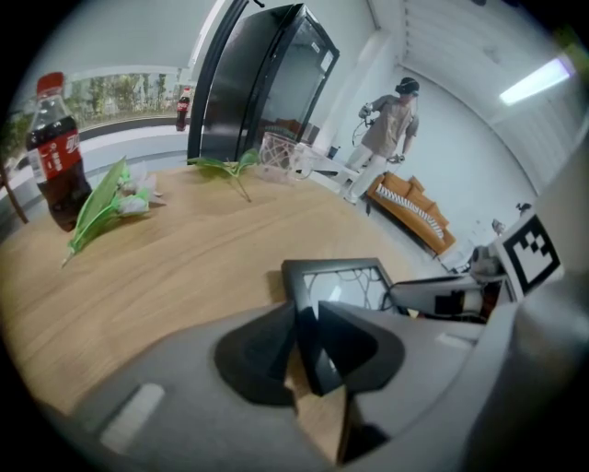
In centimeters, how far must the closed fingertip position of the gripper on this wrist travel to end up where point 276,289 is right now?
3.0

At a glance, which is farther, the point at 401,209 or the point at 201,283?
the point at 401,209

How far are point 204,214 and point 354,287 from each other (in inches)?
7.46

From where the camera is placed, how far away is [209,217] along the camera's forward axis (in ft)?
0.466

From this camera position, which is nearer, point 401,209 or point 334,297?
point 334,297

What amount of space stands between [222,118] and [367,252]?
0.602 meters

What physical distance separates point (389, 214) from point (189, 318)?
2679mm

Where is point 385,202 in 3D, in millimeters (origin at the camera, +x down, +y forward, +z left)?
(-435, 1853, -1268)

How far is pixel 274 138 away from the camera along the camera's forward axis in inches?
8.64

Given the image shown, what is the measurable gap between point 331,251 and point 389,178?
2.522 m

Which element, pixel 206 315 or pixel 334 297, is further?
pixel 334 297

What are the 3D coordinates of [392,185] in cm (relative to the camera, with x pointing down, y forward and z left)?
(-77.2, 202.0, -155.9)

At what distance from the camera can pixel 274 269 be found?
13.3cm

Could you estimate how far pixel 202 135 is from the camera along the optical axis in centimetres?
37.1

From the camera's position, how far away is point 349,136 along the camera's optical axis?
1.891m

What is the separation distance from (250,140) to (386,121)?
4.290 ft

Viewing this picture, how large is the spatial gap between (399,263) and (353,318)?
0.251 meters

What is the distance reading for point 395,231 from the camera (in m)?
1.691

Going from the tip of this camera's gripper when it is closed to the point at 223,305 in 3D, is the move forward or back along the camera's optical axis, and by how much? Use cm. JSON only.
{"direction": "back", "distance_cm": 2.0}

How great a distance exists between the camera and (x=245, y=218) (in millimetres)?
165

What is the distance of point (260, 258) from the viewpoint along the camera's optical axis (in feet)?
0.442

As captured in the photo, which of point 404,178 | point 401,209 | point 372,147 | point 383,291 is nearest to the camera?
point 383,291

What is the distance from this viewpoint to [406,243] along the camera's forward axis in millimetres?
1582

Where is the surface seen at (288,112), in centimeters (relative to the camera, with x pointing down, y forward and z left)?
(-51.4, 49.2, 4.9)

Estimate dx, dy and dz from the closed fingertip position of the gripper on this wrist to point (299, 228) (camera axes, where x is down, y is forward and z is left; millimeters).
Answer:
(-58, 86, 8)

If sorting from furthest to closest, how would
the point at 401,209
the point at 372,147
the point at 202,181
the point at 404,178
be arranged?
the point at 404,178, the point at 401,209, the point at 372,147, the point at 202,181

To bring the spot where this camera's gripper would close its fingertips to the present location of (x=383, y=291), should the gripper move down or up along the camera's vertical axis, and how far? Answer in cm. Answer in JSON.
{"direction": "down", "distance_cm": 2.4}
